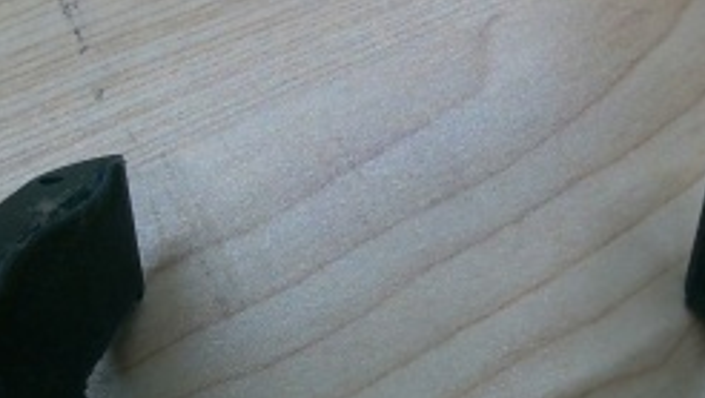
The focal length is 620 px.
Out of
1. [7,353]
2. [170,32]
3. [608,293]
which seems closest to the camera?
[7,353]

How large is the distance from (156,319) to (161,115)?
0.036 m

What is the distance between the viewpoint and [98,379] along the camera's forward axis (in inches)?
3.64

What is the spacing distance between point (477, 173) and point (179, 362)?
0.056 m

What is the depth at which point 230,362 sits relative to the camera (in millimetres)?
93

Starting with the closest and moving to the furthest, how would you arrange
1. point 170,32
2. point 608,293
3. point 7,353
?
point 7,353 → point 608,293 → point 170,32

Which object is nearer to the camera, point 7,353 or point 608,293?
point 7,353

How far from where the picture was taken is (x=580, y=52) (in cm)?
11.5

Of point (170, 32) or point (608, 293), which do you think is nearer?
point (608, 293)

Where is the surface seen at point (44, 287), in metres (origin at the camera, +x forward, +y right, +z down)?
(0.067, -0.033, 0.009)

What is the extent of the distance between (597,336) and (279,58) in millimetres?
72

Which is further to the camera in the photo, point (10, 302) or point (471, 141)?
point (471, 141)

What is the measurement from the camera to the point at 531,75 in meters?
0.113

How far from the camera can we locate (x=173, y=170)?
0.106 metres

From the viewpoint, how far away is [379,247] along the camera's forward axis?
0.100m

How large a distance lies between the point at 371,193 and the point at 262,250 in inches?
0.79

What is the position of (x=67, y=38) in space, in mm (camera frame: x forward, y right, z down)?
(118, -53, -30)

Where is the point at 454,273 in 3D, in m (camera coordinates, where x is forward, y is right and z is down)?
(0.098, 0.016, 0.012)

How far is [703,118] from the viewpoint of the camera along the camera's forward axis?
0.356 ft

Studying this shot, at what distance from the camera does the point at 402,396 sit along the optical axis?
91 mm

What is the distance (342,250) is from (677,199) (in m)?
0.057

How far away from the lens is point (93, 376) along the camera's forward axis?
0.093m
